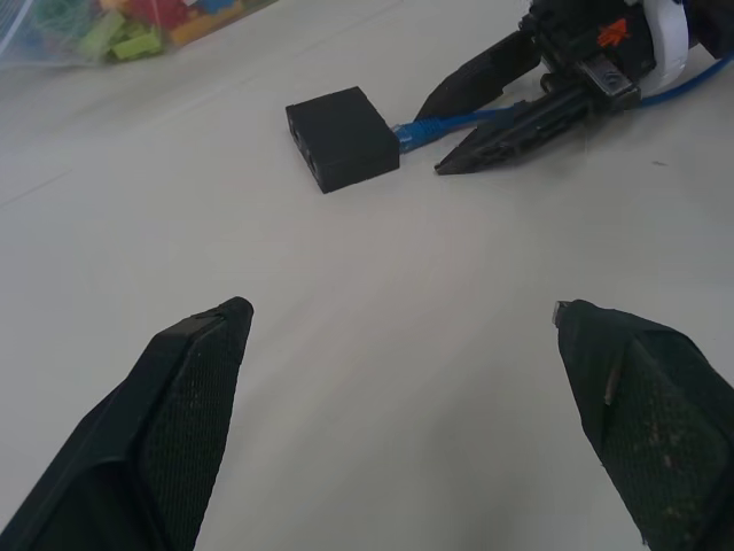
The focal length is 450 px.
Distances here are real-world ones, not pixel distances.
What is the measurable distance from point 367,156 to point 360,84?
96 mm

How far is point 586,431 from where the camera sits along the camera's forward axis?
0.286 ft

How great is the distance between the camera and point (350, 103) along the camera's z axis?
0.267m

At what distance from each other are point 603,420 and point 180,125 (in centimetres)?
32.0

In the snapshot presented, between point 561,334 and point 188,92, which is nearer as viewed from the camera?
point 561,334

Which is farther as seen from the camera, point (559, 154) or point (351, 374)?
point (559, 154)

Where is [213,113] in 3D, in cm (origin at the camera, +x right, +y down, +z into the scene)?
(-10.9, -11.6, 31.9)

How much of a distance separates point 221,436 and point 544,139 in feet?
0.683

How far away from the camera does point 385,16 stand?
0.373m

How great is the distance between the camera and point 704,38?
21.4 cm

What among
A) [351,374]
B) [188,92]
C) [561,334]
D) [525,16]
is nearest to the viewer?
[561,334]

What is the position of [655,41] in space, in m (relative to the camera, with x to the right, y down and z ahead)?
(0.130, -0.106, 0.201)

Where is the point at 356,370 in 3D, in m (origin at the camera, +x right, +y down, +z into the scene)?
(-0.004, 0.036, 0.177)

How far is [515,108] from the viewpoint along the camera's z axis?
22.7 cm

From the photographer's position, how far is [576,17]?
20.9 cm

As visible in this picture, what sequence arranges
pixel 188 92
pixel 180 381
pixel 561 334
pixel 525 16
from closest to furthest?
pixel 180 381 < pixel 561 334 < pixel 525 16 < pixel 188 92

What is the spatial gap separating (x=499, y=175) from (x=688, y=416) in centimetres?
19.5

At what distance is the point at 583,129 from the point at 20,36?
0.401 meters

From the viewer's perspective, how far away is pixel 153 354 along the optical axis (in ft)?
0.235

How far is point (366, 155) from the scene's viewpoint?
0.244 meters

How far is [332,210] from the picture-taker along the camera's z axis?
0.796 ft

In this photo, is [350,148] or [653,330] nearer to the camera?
[653,330]

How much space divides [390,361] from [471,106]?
0.542 ft
